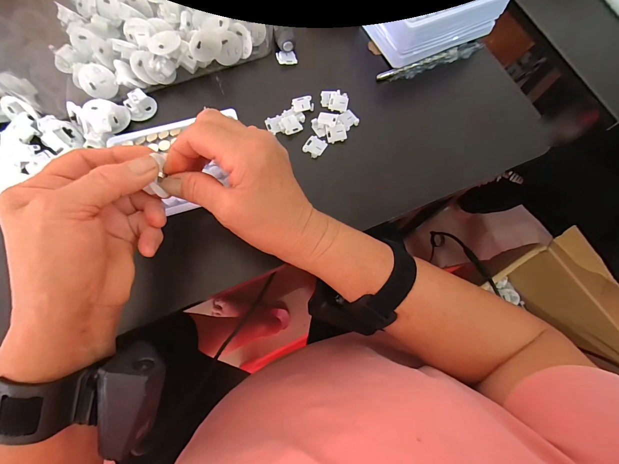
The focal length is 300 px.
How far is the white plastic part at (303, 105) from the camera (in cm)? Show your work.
Edge pixels: (291, 104), (313, 104)
True size ≈ 2.4 cm
Apparent size = 313 - 291 = 22 px
Depth = focal length · true size / apparent size = 300 · 2.4 / 22 = 32.7 cm
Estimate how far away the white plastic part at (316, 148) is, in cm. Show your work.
Edge pixels: (325, 140), (312, 158)
True size ≈ 2.3 cm
Apparent size = √((325 - 312)² + (158 - 140)²) = 22 px
Depth = focal length · true size / apparent size = 300 · 2.3 / 22 = 31.4 cm
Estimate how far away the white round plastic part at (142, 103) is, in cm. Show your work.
Edge pixels: (133, 90), (148, 120)
True size ≈ 3.5 cm
Apparent size = √((148 - 133)² + (120 - 90)²) = 34 px
Depth = focal length · true size / apparent size = 300 · 3.5 / 34 = 30.9 cm
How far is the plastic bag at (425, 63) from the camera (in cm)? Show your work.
Edge pixels: (377, 81), (483, 44)
True size ≈ 12.9 cm
Apparent size = √((483 - 377)² + (81 - 44)²) = 112 px
Depth = focal length · true size / apparent size = 300 · 12.9 / 112 = 34.6 cm
